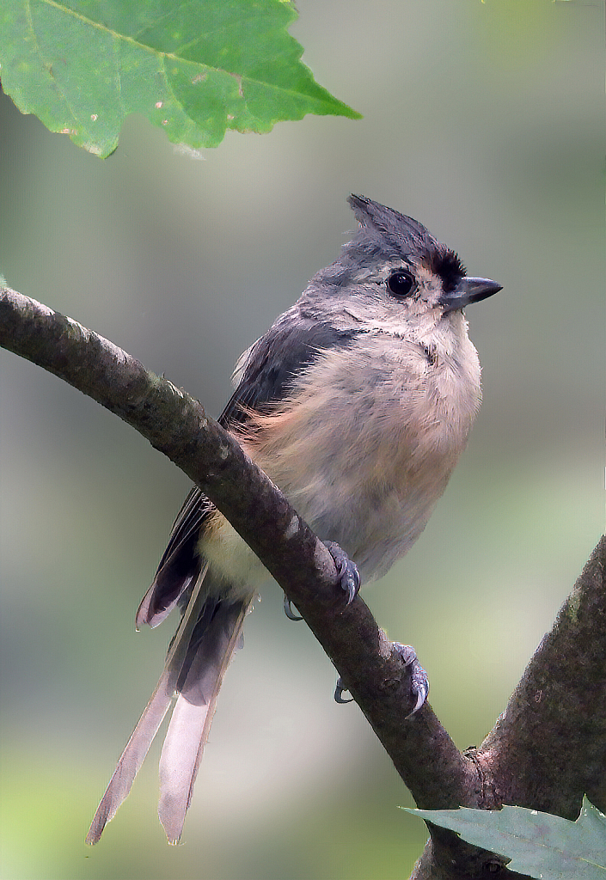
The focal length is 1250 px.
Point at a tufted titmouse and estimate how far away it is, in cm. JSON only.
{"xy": [328, 450], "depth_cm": 23.6}
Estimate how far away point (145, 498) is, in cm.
34.8
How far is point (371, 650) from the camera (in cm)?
21.0
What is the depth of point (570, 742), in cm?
21.9
